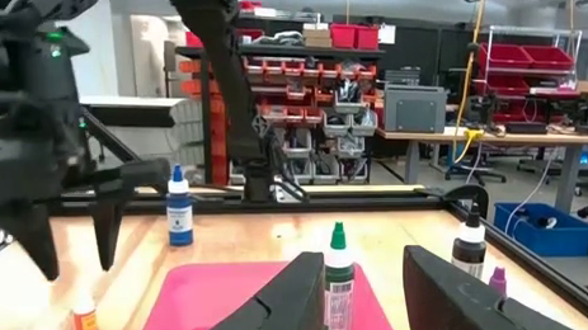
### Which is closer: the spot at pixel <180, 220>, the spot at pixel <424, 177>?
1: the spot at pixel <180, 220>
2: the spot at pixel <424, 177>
1

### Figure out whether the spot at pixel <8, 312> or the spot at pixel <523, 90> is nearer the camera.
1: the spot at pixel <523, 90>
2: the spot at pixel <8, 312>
2

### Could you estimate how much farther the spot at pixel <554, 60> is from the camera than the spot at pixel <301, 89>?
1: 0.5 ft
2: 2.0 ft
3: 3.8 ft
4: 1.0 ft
3

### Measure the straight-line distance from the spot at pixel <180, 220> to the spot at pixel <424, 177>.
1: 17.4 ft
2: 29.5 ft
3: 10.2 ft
3

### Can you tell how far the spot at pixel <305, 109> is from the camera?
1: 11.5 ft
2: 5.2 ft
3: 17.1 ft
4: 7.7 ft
4

